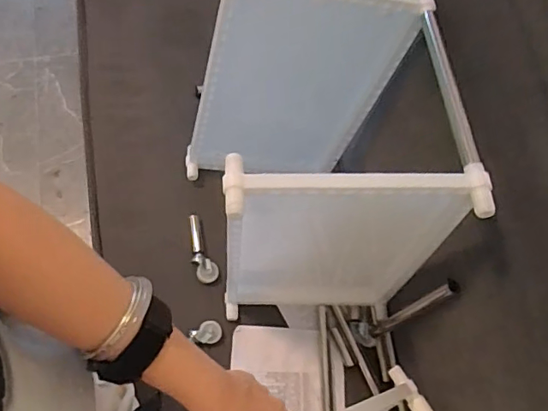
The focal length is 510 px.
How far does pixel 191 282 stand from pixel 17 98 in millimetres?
839

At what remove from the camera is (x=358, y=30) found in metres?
0.771

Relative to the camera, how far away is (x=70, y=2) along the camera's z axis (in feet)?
5.114

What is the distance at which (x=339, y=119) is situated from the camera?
37.02 inches

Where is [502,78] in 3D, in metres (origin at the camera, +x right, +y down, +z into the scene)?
(0.309, -0.172, 0.709)

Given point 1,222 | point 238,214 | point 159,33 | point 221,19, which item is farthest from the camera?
point 159,33

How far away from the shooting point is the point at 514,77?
0.697m

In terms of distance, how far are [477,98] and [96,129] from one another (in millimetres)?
715

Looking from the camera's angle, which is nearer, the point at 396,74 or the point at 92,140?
the point at 396,74

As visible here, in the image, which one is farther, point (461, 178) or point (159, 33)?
point (159, 33)

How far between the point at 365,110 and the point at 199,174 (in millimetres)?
343

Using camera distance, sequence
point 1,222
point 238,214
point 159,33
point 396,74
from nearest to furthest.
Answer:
1. point 1,222
2. point 238,214
3. point 396,74
4. point 159,33

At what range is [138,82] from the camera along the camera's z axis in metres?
1.095

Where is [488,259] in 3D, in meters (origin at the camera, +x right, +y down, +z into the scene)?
(0.289, 0.072, 0.704)

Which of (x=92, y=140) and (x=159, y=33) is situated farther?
(x=159, y=33)

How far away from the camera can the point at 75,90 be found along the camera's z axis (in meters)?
1.420

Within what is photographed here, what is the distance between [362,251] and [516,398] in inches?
14.16

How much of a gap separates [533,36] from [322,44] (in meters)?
0.287

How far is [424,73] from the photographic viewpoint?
2.654ft

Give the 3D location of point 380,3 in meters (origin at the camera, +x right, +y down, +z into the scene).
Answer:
(0.151, -0.286, 0.732)

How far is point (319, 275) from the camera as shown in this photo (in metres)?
0.967

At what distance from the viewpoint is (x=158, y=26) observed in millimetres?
1163

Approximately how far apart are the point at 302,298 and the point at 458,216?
0.401 meters
